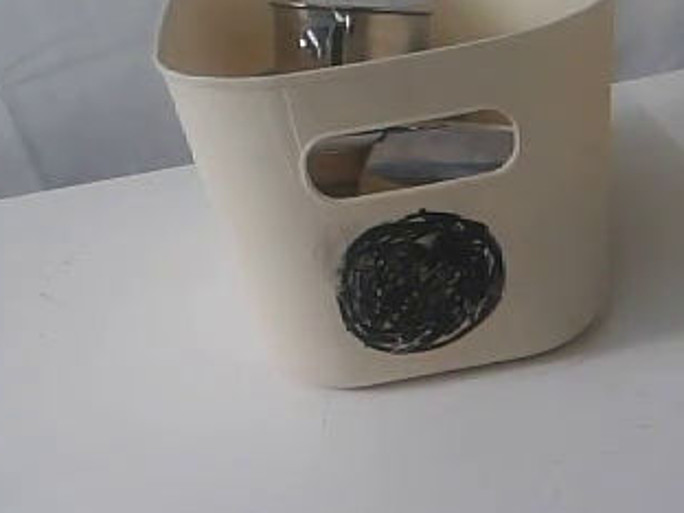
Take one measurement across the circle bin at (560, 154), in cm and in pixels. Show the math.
Real size ≈ 17.3 cm
Edge pixels: (202, 181), (611, 101)
Size in the image = sqrt((611 - 202)^2 + (181 - 101)^2) = 417 px
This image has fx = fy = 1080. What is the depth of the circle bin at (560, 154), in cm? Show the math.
Distance = focal length * real size / size in the image = 1080 * 17.3 / 417 = 44.8 cm
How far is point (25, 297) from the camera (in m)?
0.614
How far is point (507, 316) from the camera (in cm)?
47.1
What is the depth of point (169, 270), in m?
0.612
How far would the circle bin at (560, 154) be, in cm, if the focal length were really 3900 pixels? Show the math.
Distance = focal length * real size / size in the image = 3900 * 17.3 / 417 = 161.8 cm
